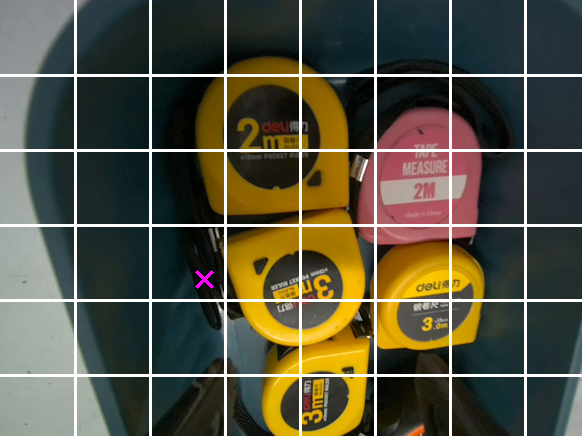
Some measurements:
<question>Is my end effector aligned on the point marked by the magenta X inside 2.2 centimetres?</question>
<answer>No.</answer>
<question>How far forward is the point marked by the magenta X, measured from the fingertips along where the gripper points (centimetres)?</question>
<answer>About 3.1 centimetres.</answer>
